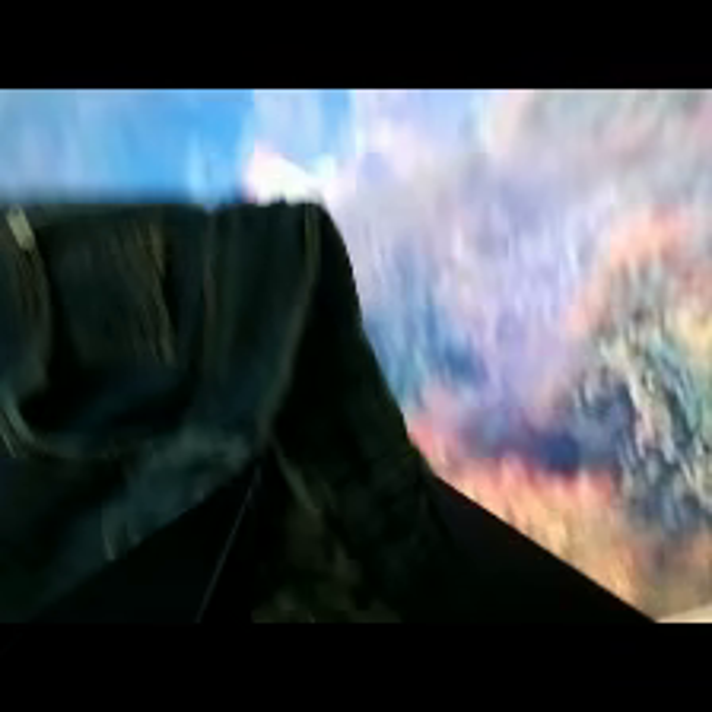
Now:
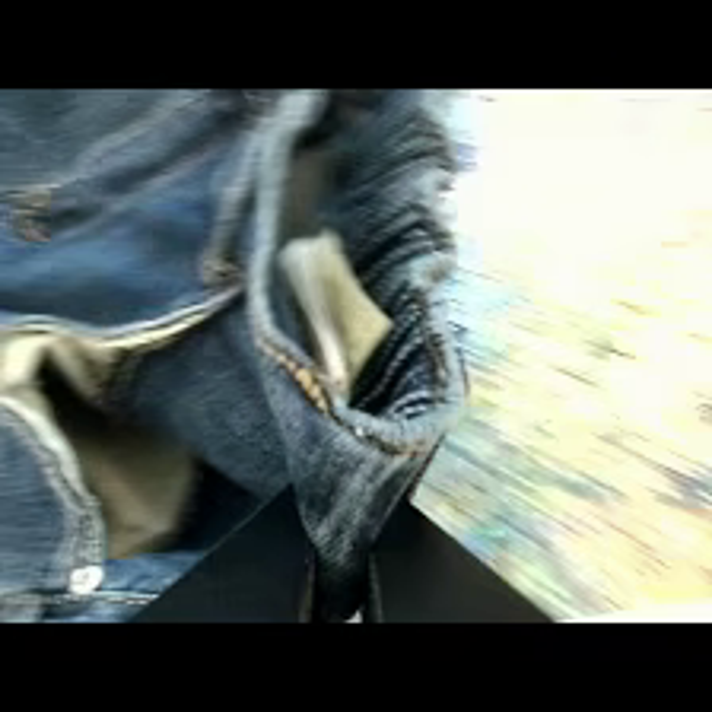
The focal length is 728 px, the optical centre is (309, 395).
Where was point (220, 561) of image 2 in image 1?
on the gripper
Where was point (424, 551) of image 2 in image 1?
on the gripper
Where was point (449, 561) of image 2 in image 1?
on the gripper
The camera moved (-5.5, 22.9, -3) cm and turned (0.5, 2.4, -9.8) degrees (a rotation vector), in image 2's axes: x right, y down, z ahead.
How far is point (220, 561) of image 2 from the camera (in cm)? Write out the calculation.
In image 1: it moves with the camera, so can't triangulate
Estimated depth ~ 11.7 cm
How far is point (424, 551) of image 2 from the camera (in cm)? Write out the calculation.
In image 1: it moves with the camera, so can't triangulate
Estimated depth ~ 12.1 cm
